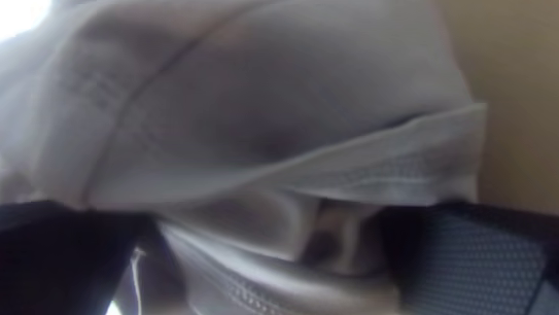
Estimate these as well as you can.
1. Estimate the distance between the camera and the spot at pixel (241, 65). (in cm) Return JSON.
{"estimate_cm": 7.4}
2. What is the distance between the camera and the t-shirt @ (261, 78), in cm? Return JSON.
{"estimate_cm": 7.5}
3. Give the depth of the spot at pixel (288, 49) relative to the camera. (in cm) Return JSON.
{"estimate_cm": 7.4}
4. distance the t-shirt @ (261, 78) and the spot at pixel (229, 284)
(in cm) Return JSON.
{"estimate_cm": 5.0}
